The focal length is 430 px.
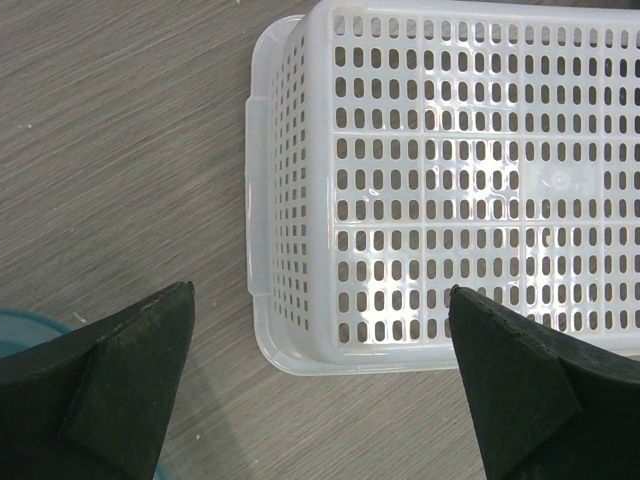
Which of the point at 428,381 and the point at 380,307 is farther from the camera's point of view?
the point at 428,381

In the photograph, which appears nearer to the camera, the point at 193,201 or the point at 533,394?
the point at 533,394

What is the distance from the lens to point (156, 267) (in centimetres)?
31.6

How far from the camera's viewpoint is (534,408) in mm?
88

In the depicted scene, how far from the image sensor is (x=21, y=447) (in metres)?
0.067

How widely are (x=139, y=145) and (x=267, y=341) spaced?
0.174 metres

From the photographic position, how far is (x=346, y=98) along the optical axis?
22.1 cm

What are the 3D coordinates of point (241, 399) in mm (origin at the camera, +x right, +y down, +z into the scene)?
(-57, 116, 313)

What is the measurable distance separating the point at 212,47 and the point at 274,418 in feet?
0.941

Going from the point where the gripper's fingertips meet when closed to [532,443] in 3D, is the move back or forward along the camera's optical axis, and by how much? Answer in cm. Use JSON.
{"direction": "back", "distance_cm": 6.1}

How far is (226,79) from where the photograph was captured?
1.108 ft

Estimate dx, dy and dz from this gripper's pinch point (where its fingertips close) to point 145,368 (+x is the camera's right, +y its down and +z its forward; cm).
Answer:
(-4.5, 1.4, -3.9)

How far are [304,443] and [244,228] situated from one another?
6.49 inches

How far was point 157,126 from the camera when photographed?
327mm

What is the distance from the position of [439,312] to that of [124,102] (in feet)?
0.893

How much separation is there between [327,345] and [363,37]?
0.529 ft

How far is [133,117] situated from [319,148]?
18.1cm

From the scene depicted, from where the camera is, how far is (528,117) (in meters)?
0.237

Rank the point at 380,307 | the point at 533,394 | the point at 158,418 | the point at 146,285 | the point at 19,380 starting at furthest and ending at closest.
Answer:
1. the point at 146,285
2. the point at 380,307
3. the point at 158,418
4. the point at 533,394
5. the point at 19,380

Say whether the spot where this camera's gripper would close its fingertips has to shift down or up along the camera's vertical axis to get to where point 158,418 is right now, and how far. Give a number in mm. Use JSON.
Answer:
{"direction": "down", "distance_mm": 30}

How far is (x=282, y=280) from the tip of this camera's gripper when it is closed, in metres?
0.135

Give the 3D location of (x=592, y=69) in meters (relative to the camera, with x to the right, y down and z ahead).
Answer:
(0.155, -0.097, 0.242)

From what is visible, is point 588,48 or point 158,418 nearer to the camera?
point 158,418

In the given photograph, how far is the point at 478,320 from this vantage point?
0.397 feet

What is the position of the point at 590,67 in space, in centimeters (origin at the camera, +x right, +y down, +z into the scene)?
(15.1, -9.6, 23.7)

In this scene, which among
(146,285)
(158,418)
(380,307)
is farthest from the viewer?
(146,285)

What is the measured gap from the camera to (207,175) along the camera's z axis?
328 millimetres
